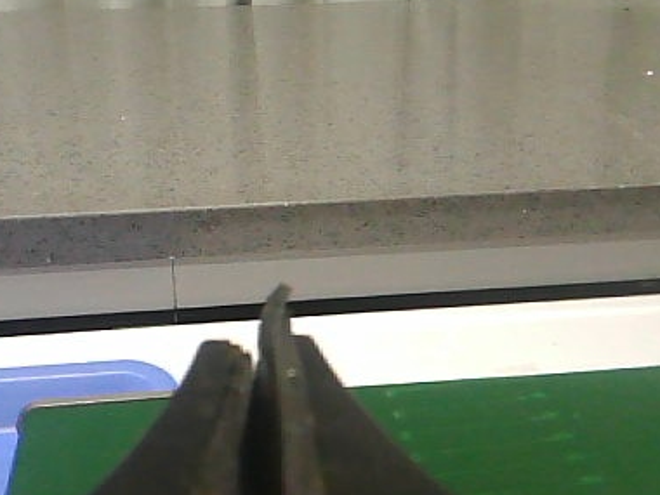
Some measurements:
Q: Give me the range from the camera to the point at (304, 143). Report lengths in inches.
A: Roughly 26.6 in.
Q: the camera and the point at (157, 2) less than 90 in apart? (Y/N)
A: Y.
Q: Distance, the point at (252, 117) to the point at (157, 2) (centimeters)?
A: 45.6 cm or so.
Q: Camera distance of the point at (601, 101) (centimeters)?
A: Roughly 78.2 cm.
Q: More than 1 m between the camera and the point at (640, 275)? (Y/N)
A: N.
